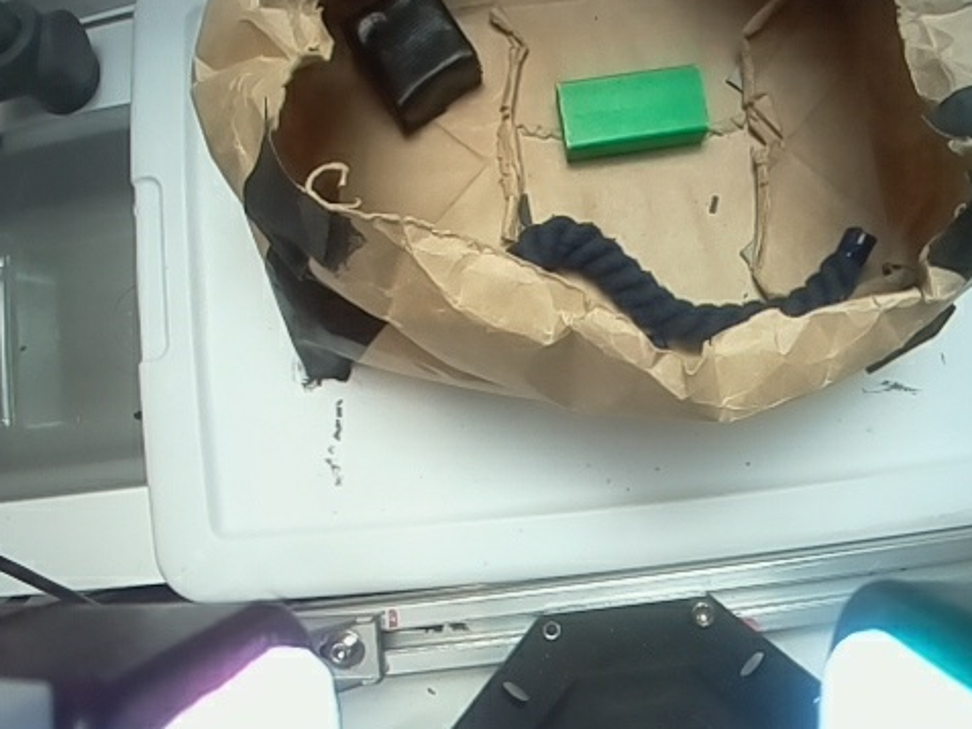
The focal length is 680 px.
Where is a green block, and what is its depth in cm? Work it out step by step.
Position in the image: (634, 113)
Opposite edges: (562, 123), (705, 102)
Size in the image = √((705 - 562)² + (123 - 102)²) = 145 px
Real size ≈ 6.1 cm
Distance from the camera = focal length · real size / size in the image = 680 · 6.1 / 145 = 28.6 cm
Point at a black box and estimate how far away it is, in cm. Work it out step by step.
Position in the image: (414, 49)
Opposite edges: (380, 2), (448, 106)
Size in the image = √((448 - 380)² + (106 - 2)²) = 124 px
Real size ≈ 5.0 cm
Distance from the camera = focal length · real size / size in the image = 680 · 5.0 / 124 = 27.4 cm
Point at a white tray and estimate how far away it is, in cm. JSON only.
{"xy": [610, 497], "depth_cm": 28.5}
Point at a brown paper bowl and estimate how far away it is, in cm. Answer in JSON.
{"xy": [610, 367], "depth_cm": 17.8}
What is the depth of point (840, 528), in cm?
28.1
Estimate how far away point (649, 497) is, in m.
0.284
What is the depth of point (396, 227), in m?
0.169
